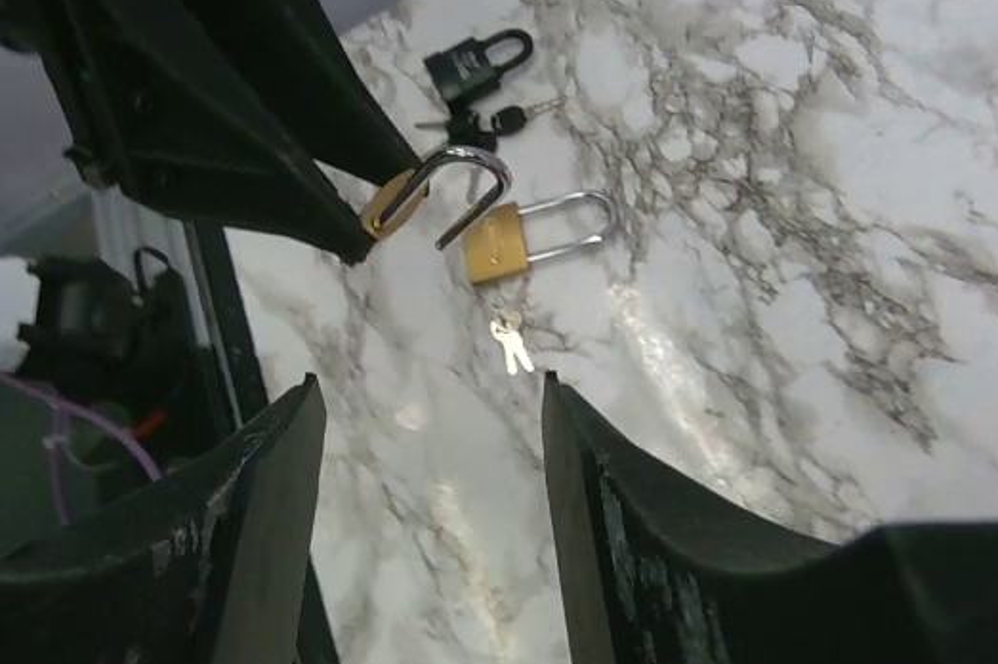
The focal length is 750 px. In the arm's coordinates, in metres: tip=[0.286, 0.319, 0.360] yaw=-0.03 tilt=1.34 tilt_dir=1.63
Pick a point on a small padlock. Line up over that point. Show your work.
Small padlock: pixel (499, 252)
Spot straight below the gripper: (649, 574)
Error right in the picture ≈ -0.081 m
Error up in the picture ≈ 0.222 m
Picture right, in the arm's axes = (cos(yaw), sin(yaw)) = (cos(-0.03), sin(-0.03)) = (1.000, -0.030)
Picture up, in the arm's axes = (-sin(yaw), cos(yaw)) = (0.030, 1.000)
Move = error right × picture right + error up × picture up = -0.081 × (1.000, -0.030) + 0.222 × (0.030, 1.000) = (-0.074, 0.224) m
Goal = tip + move = (0.286, 0.319) + (-0.074, 0.224) = (0.212, 0.543) m
Length of the move = √((-0.074)² + 0.224²) = 0.236 m
Lined up to begin with (within 0.02 m)? 0.236 ≥ 0.02, so no
